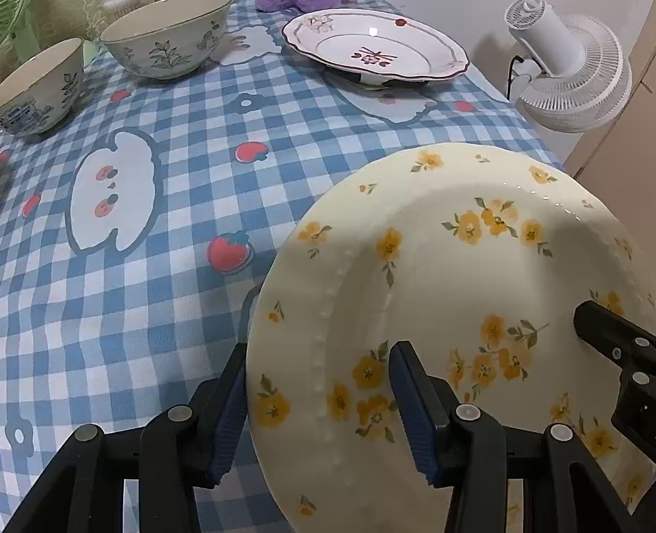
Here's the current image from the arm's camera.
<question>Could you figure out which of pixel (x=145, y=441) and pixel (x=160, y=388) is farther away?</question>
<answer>pixel (x=160, y=388)</answer>
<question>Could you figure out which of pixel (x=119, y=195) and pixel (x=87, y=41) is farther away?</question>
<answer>pixel (x=87, y=41)</answer>
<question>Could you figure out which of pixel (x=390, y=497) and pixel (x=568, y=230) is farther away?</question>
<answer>pixel (x=568, y=230)</answer>
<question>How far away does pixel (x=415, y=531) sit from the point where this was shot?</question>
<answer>85 mm</answer>
